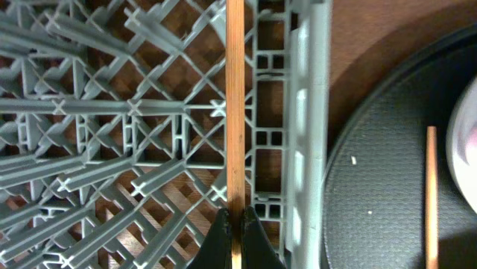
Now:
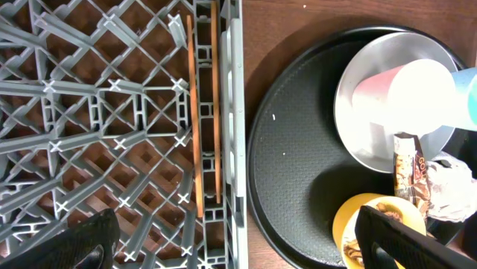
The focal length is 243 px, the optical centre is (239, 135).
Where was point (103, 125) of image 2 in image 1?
[136, 149]
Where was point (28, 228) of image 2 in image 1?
[57, 258]
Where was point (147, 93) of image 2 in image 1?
[191, 112]
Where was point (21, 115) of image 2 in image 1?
[56, 133]
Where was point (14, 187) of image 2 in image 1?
[46, 212]
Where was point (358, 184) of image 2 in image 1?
out of view
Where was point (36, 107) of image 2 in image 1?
[73, 125]
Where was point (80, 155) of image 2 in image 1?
[112, 183]
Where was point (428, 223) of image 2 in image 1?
out of view
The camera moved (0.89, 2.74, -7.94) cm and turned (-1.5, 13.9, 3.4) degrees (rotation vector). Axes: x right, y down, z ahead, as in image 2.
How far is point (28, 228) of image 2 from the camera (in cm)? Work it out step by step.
In image 1: (57, 258)
Lens distortion: small
With the camera's turn undone = (57, 258) rotated by (1.5, -13.9, -3.4) degrees = (-43, 295)
Parallax in x = -43 - 28 = -71 px
Pixels from centre = -43 - 239 = -282 px
Depth = (focal length * move right - pixels from centre * move ahead) / parallax = (243 * 0.89 - (-282) * (-7.94)) / (-71) = (216.27 - 2239.08) / (-71) = -2022.81 / (-71) = 28.5 cm
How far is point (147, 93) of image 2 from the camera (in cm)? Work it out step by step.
In image 1: (191, 112)
Lens distortion: small
With the camera's turn undone = (191, 112) rotated by (1.5, -13.9, -3.4) degrees = (123, 108)
Parallax in x = 123 - 147 = -24 px
Pixels from centre = 123 - 239 = -116 px
Depth = (focal length * move right - pixels from centre * move ahead) / parallax = (243 * 0.89 - (-116) * (-7.94)) / (-24) = (216.27 - 921.04) / (-24) = -704.77 / (-24) = 29.4 cm
